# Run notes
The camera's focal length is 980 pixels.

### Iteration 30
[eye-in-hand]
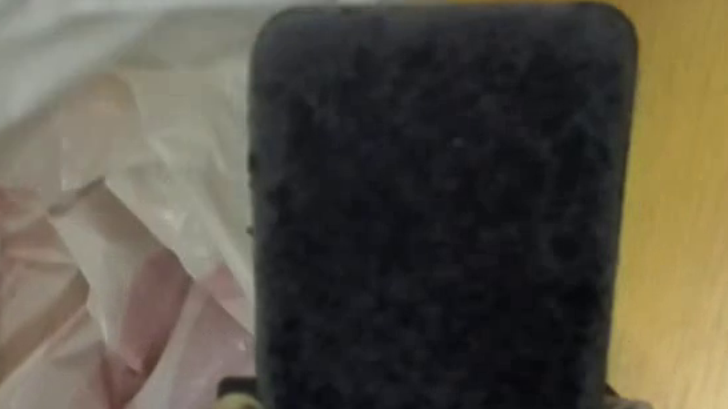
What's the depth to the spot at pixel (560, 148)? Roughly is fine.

roughly 132 millimeters

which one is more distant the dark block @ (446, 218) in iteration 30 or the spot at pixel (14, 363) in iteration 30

the spot at pixel (14, 363) in iteration 30


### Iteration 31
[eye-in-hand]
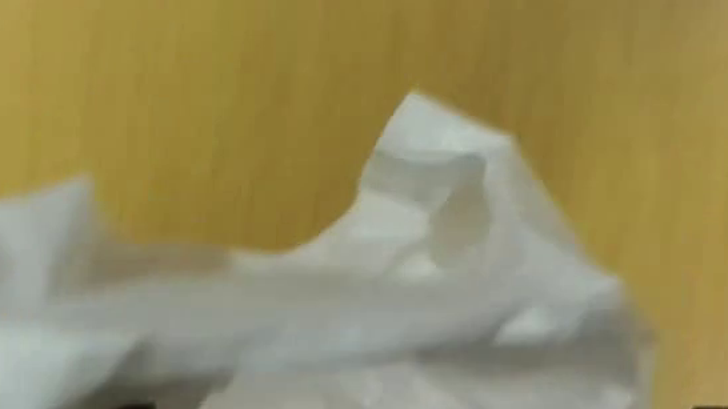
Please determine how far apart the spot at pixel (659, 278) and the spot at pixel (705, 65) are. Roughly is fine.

roughly 69 millimeters

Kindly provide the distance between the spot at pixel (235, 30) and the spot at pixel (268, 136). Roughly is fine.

roughly 38 millimeters

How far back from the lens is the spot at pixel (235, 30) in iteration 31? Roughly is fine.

roughly 336 millimeters

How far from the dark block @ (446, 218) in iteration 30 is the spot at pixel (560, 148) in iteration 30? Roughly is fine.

roughly 17 millimeters

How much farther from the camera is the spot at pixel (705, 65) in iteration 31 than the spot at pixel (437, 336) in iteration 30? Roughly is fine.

198 millimeters

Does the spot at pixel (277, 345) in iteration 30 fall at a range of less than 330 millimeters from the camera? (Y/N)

Y

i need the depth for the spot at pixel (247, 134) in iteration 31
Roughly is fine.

roughly 336 millimeters

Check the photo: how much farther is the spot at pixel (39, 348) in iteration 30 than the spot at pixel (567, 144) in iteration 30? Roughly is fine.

roughly 187 millimeters

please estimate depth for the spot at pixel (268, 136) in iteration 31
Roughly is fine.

roughly 336 millimeters

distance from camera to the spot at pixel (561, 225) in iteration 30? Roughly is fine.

roughly 135 millimeters

